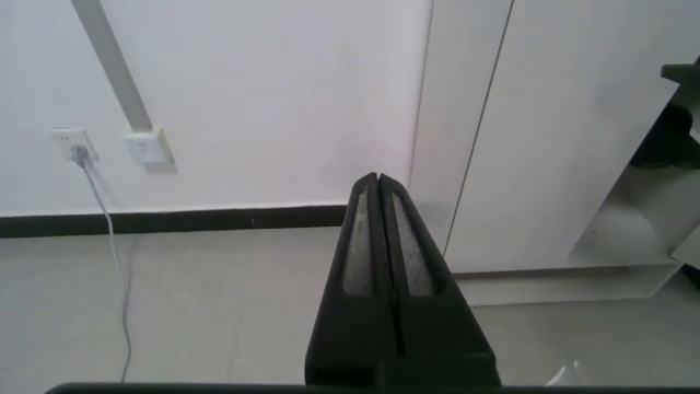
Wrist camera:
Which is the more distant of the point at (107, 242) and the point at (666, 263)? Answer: the point at (107, 242)
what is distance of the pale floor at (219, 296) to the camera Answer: 693 mm
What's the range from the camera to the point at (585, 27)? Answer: 343 mm
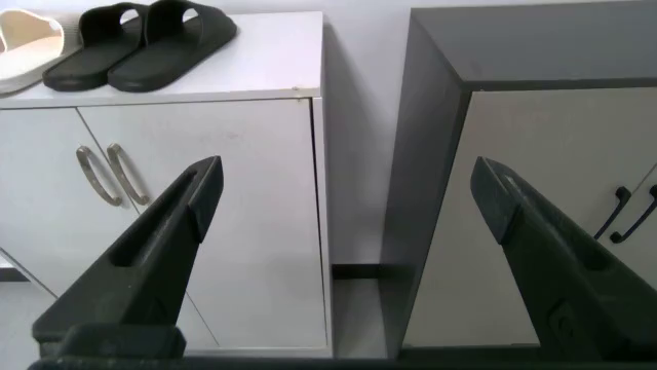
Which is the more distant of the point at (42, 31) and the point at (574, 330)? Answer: the point at (42, 31)
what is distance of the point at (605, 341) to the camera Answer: 66 mm
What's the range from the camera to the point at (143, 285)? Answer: 71 mm
